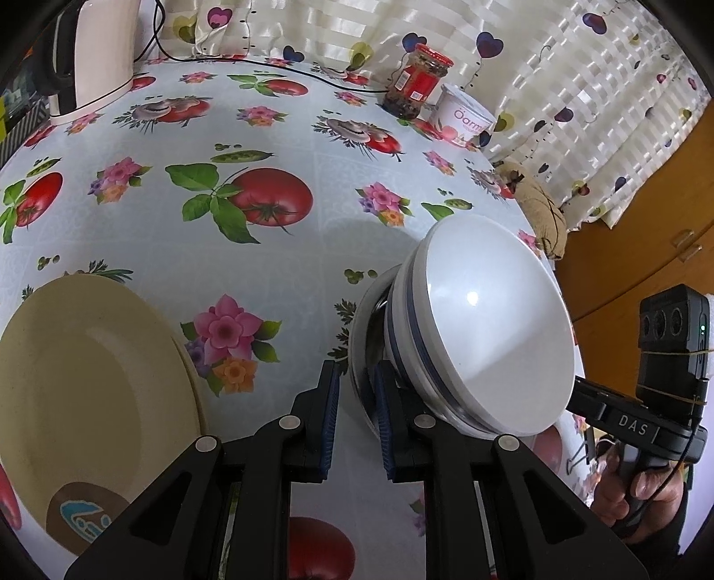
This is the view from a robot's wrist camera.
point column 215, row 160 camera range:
19.2 cm
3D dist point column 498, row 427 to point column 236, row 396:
12.5 cm
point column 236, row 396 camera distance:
13.0 cm
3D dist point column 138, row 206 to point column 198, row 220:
5.5 cm
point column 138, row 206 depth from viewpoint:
14.8 cm
